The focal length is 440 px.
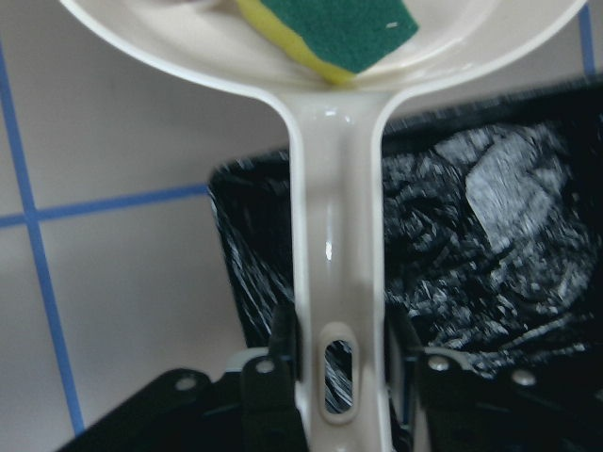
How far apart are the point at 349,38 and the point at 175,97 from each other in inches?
7.70

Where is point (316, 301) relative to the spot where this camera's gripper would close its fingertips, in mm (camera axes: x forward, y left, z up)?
(3, 9, 10)

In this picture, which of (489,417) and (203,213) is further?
(203,213)

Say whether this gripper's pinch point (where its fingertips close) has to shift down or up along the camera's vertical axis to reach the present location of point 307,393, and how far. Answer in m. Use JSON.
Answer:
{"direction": "down", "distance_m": 0.022}

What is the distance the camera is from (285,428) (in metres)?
0.08

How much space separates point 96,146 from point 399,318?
300 mm

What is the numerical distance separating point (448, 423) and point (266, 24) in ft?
0.59

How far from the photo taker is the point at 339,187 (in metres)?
0.17

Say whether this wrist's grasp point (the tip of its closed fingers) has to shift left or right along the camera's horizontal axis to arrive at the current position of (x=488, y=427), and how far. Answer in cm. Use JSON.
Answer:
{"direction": "right", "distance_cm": 2.2}

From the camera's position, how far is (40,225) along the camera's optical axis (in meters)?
0.35

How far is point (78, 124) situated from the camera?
347 millimetres

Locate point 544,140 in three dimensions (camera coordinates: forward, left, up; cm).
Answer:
(34.0, -18.2, 6.5)

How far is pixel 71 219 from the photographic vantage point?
13.88 inches

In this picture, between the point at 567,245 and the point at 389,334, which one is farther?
the point at 567,245

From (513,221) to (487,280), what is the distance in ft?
0.17

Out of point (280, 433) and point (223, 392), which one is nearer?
point (280, 433)

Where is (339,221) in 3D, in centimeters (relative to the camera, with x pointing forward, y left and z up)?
(16.7, -1.2, 0.1)

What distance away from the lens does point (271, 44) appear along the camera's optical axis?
20.9 centimetres

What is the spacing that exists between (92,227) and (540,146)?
0.36 m

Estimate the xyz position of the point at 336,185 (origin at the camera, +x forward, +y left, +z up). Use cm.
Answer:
(16.7, -1.0, 1.5)

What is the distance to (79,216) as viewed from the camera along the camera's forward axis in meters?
0.35

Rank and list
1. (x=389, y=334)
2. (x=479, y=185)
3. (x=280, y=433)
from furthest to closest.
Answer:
(x=479, y=185), (x=389, y=334), (x=280, y=433)

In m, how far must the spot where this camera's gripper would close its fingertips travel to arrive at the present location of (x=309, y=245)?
0.03

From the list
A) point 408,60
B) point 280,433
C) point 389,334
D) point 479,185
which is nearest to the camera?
point 280,433

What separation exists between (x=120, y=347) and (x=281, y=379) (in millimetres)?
302

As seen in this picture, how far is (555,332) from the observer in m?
0.35

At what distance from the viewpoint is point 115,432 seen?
0.286 ft
